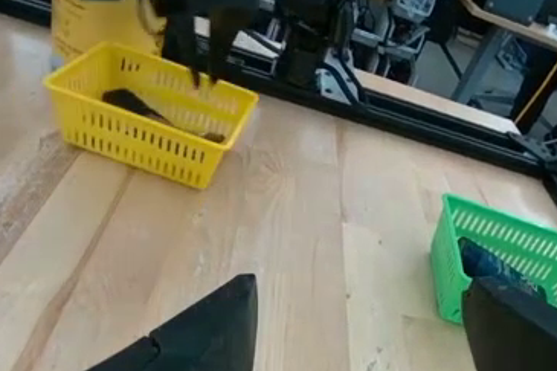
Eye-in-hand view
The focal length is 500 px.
the yellow basket near (x=157, y=147) width: 0.165 metres
